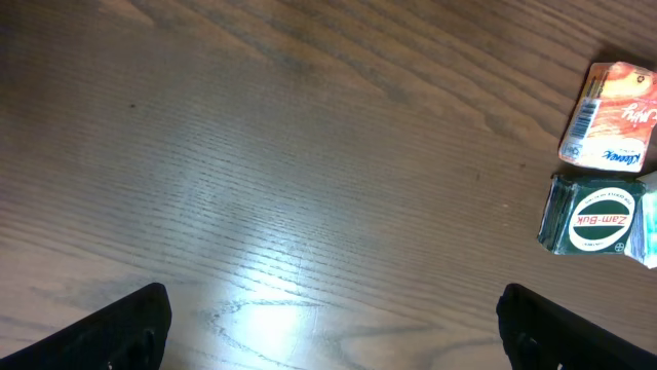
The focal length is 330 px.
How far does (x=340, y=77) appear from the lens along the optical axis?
0.237 meters

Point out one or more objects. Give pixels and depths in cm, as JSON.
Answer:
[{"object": "orange pack", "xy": [611, 115], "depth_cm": 23.5}, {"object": "Zam-Buk box", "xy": [595, 217], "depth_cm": 26.3}]

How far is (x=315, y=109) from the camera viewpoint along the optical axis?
0.242 meters

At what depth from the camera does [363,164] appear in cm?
25.8

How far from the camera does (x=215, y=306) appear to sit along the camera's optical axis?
284 mm

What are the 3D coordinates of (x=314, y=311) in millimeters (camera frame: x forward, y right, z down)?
(295, -15, 112)

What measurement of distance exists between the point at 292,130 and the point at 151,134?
10.0 cm

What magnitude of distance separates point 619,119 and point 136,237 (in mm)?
370

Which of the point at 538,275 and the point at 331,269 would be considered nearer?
the point at 331,269

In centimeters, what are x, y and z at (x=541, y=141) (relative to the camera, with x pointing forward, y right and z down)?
(26.5, 16.9, -3.6)

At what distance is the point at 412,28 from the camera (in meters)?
0.231

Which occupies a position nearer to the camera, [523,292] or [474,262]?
[523,292]

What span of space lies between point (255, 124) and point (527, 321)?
206mm

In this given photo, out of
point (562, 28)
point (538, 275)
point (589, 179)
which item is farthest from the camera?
point (538, 275)

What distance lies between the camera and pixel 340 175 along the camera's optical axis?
259mm

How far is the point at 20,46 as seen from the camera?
21.3 cm

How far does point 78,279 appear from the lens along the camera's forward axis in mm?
265

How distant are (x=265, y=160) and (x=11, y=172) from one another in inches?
7.09
